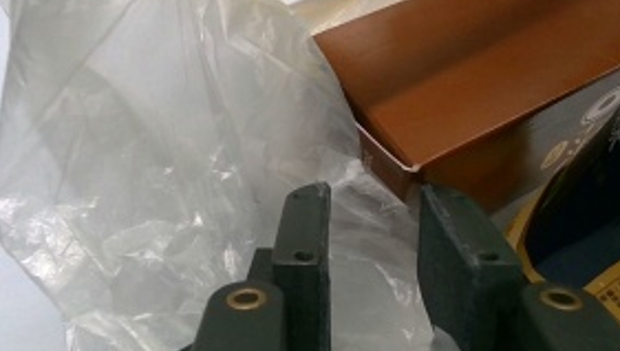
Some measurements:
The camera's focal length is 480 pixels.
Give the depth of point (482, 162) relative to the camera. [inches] 4.1 in
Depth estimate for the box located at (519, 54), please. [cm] 11.0 cm
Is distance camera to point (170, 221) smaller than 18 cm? Yes
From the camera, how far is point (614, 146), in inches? 3.3 in
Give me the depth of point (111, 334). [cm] 11.7 cm
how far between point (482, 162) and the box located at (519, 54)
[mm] 29 mm
